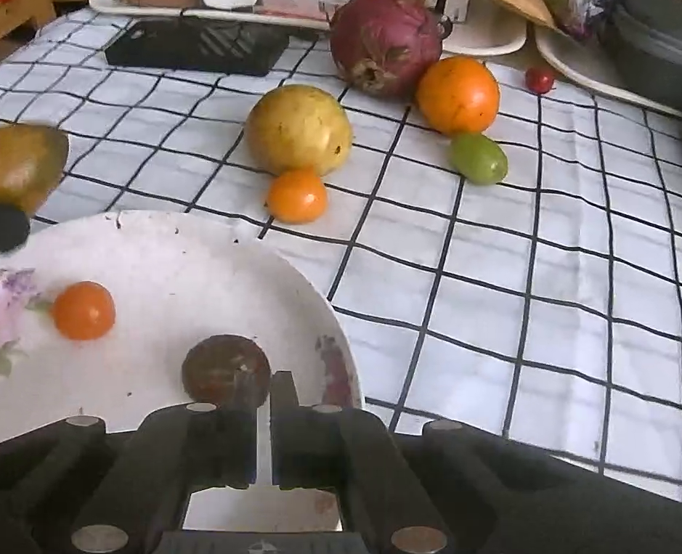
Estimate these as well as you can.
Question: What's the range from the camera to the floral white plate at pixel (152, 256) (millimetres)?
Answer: Roughly 247 mm

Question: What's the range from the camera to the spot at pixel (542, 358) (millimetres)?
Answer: Roughly 239 mm

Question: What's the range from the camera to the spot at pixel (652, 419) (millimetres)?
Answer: Roughly 219 mm

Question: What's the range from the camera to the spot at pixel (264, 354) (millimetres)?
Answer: Roughly 212 mm

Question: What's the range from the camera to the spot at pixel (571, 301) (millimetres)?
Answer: Roughly 260 mm

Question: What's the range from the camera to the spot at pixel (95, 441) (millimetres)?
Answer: Roughly 79 mm

